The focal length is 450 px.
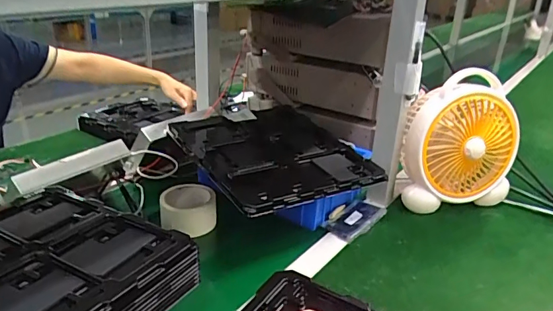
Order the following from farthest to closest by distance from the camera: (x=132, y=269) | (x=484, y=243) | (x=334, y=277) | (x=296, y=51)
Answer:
1. (x=296, y=51)
2. (x=484, y=243)
3. (x=334, y=277)
4. (x=132, y=269)

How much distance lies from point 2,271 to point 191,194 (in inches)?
14.30

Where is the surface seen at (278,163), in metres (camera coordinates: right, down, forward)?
(0.004, 0.013, 0.757)

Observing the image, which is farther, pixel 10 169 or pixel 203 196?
pixel 10 169

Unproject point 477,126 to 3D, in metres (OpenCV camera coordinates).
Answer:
(0.352, -0.052, 0.782)

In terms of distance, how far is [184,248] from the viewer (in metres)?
0.506

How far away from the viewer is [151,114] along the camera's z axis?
117.0cm

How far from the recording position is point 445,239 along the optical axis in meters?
0.750

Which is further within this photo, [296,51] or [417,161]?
[296,51]

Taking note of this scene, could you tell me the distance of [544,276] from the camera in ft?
2.186

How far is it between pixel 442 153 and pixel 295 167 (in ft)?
0.864

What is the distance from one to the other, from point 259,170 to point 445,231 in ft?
1.125

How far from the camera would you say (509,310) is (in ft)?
2.026

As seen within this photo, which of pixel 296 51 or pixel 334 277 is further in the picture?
pixel 296 51

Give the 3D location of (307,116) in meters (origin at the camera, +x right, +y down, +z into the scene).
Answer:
(0.066, -0.084, 0.953)

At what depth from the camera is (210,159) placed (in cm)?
75.7

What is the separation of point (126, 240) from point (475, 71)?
609 mm

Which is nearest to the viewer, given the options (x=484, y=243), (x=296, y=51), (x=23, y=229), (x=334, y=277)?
(x=23, y=229)

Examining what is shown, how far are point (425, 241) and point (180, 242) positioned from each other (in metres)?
0.424

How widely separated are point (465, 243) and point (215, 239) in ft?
1.377

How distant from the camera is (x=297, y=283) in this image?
0.531 metres

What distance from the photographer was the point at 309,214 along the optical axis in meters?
0.761

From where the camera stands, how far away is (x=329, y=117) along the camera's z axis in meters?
0.977
